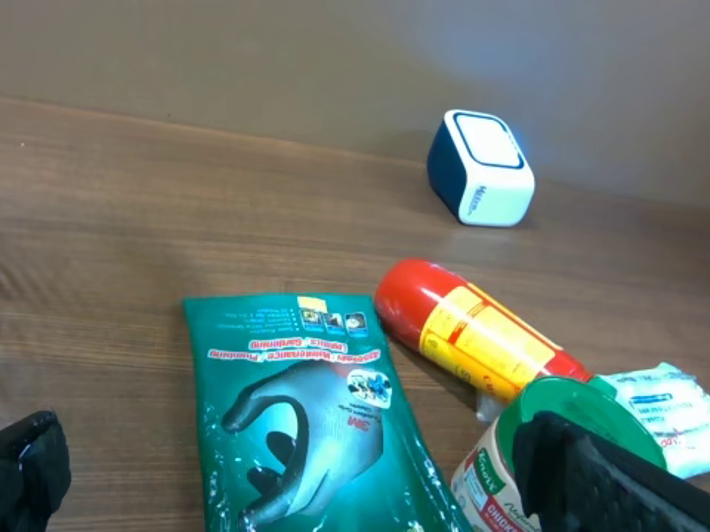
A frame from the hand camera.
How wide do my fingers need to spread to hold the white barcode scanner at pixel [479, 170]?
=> roughly 4.7 in
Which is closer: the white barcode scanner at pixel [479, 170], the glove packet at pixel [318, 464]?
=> the glove packet
